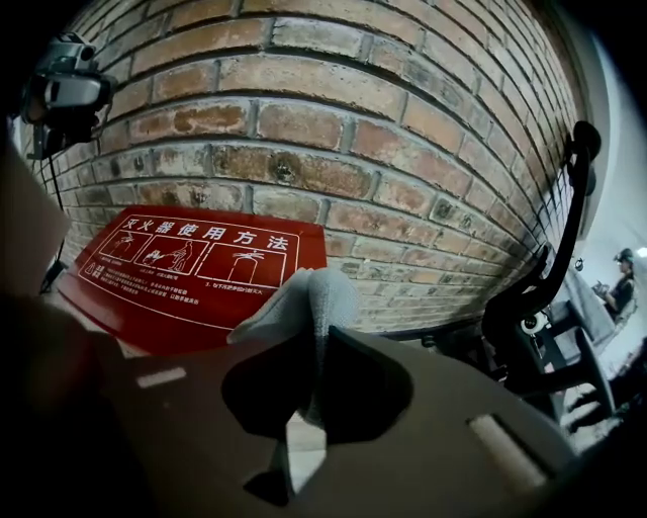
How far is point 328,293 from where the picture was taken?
103 millimetres

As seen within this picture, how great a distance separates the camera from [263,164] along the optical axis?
0.184m

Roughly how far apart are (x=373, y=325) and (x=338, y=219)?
0.459 m

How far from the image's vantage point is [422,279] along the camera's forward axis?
369mm

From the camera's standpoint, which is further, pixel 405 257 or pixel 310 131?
pixel 405 257

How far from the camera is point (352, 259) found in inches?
11.97

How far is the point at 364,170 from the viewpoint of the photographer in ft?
0.651

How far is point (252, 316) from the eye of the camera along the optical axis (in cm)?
10.9

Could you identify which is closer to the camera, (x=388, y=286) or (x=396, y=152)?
(x=396, y=152)

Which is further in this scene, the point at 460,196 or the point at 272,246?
the point at 460,196

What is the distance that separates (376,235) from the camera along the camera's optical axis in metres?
0.270

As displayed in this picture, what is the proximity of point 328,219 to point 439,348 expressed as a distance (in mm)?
913

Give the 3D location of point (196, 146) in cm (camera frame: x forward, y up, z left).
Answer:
(15.1, 15.2, 17.8)

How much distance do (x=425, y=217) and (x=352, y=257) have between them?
0.525 feet

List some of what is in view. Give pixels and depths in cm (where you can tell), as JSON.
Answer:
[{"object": "cloth", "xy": [302, 298]}, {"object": "red fire extinguisher box", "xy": [192, 264], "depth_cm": 12.3}, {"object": "office chair", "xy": [546, 283]}]

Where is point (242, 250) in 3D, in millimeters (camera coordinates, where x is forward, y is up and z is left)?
(153, 4, 87)

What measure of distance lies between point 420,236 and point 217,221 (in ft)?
1.147

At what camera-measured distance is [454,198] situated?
22.6cm
